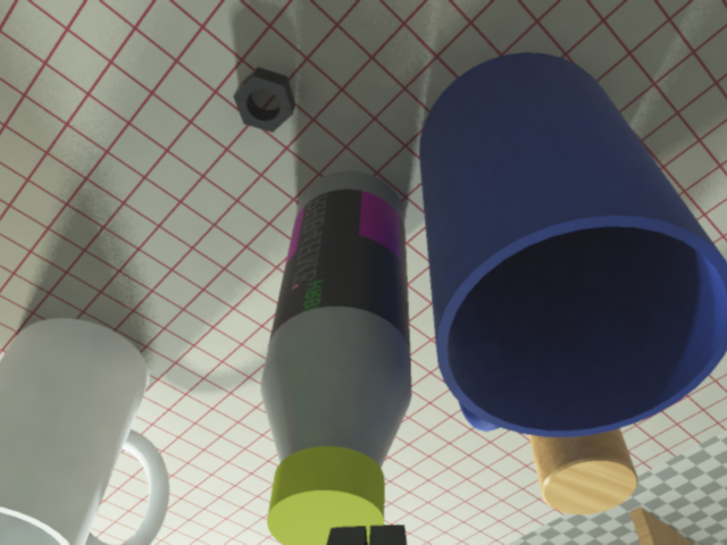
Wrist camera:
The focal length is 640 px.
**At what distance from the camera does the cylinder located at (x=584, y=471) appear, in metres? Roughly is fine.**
Close to 0.26 m.

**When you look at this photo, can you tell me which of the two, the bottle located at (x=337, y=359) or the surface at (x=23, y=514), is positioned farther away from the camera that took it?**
That's the surface at (x=23, y=514).

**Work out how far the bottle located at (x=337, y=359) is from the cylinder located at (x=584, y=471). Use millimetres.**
I get 140 mm.

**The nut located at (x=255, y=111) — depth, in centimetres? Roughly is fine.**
About 24 cm.

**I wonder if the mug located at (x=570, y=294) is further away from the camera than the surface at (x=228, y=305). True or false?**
false

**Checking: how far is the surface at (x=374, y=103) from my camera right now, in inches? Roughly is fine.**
Estimated at 10 in.

